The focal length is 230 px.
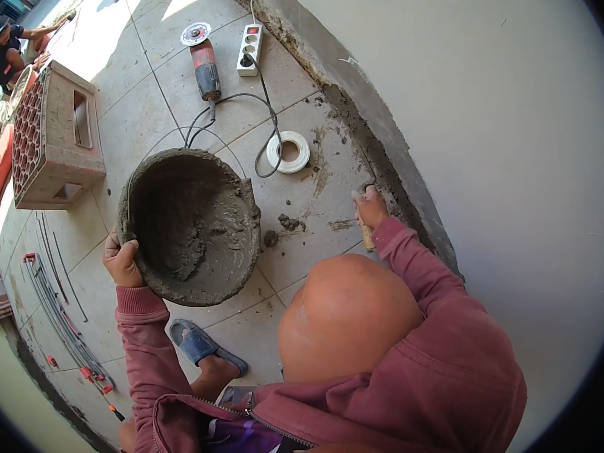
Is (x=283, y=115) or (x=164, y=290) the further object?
(x=283, y=115)

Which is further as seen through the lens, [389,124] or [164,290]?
[389,124]

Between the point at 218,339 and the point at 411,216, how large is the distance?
641mm

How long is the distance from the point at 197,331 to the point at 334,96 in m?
0.752

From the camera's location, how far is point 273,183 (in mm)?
576

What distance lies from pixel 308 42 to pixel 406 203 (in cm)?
46.9

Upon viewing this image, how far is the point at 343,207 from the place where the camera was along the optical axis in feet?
1.929

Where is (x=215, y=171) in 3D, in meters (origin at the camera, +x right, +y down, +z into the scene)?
(-0.176, -0.109, 0.438)

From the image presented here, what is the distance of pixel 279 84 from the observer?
0.550m

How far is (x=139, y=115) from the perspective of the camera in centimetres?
52.8

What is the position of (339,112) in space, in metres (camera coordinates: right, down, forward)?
(0.107, -0.301, 0.561)

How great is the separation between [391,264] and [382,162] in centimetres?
26.0

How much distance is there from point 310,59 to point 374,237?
1.512ft

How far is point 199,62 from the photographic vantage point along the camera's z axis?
464 millimetres

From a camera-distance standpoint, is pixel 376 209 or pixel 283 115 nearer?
pixel 376 209

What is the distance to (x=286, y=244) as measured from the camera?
0.590 metres

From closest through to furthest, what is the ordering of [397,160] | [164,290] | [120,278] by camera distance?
[120,278], [164,290], [397,160]

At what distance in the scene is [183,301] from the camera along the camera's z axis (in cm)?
33.3

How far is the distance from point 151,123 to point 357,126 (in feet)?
1.955

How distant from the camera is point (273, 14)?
407mm

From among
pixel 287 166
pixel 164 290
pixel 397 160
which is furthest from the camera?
pixel 287 166

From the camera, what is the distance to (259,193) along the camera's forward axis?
0.578 m

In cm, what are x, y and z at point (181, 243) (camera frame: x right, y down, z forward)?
(-26.0, 4.5, 45.8)
